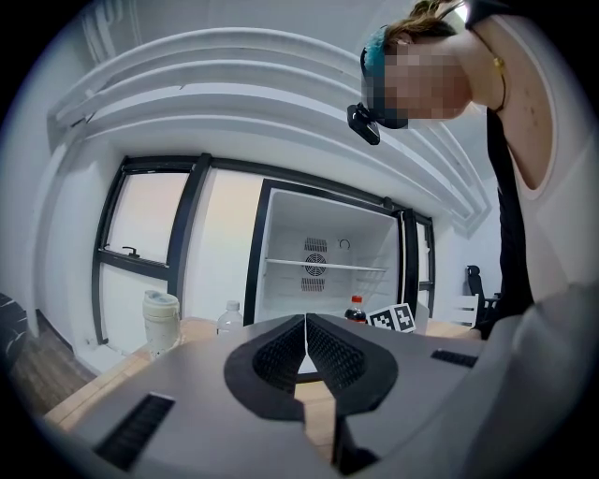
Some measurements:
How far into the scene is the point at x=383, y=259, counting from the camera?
Roughly 41.4 centimetres.

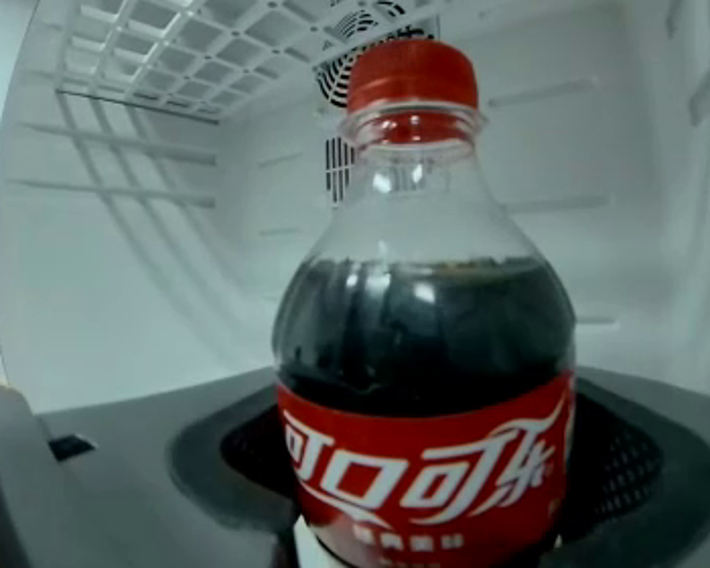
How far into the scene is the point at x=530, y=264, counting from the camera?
Roughly 8.6 centimetres.

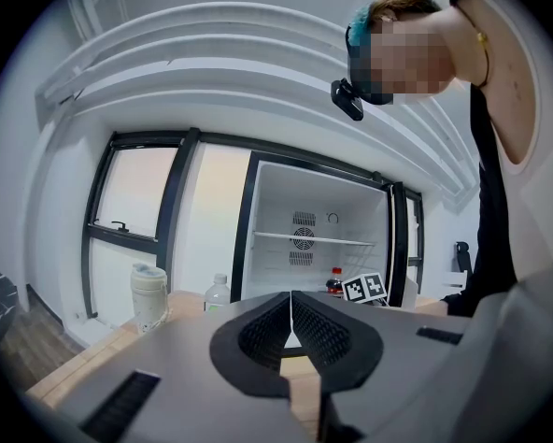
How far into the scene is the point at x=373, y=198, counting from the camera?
Roughly 37.6 centimetres.

